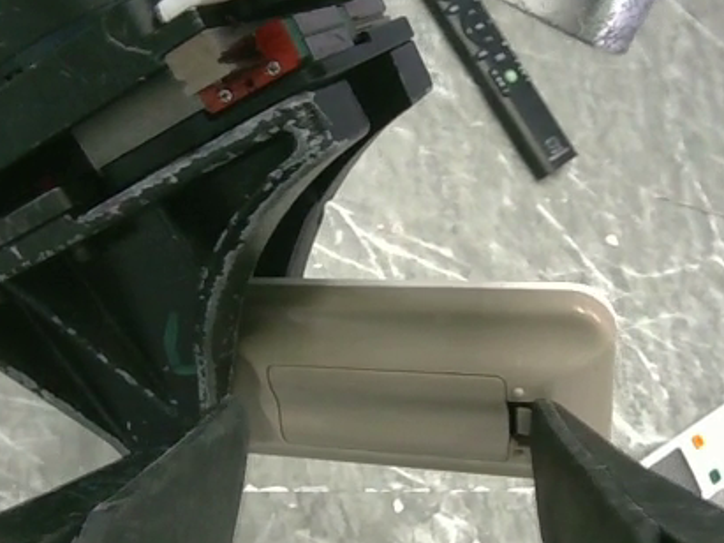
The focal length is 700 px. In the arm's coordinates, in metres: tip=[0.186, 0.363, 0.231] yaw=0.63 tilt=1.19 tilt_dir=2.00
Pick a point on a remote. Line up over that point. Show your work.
Remote: pixel (488, 59)
Spot straight below the gripper: (361, 426)
Gap right in the image ≈ 0.169 m
Gap up in the image ≈ 0.286 m
Image right, in the arm's axes = (cos(yaw), sin(yaw)) = (cos(0.63), sin(0.63)) = (0.808, 0.589)
Image up, in the arm's axes = (-sin(yaw), cos(yaw)) = (-0.589, 0.808)
Move = gap right × image right + gap up × image up = 0.169 × (0.808, 0.589) + 0.286 × (-0.589, 0.808) = (-0.032, 0.331) m
Target = tip + move = (0.186, 0.363) + (-0.032, 0.331) = (0.154, 0.694) m
Distance to move = √((-0.032)² + 0.331²) = 0.333 m
Lined up to begin with (within 0.02 m)? 0.333 ≥ 0.02, so no
